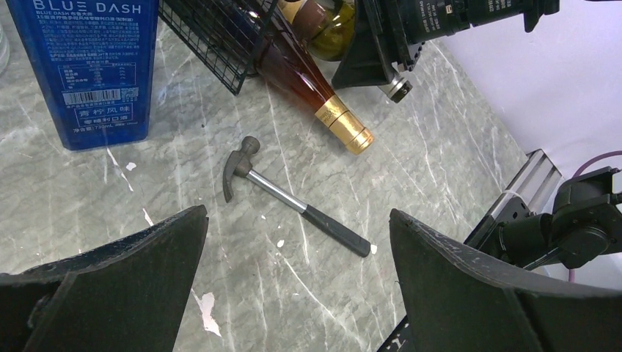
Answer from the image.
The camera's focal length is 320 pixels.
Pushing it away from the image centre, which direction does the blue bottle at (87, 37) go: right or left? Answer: Left
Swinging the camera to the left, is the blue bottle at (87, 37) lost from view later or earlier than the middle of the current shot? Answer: Later
